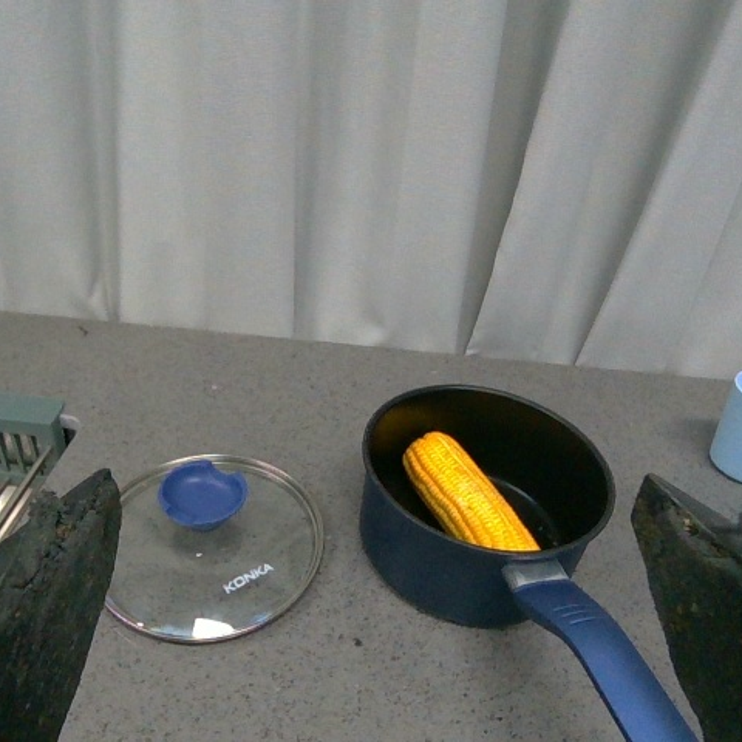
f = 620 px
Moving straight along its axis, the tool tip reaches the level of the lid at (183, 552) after 24.8 cm.
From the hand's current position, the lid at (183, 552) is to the left.
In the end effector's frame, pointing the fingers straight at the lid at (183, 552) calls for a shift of 10.6 cm to the left and 26.6 cm down.
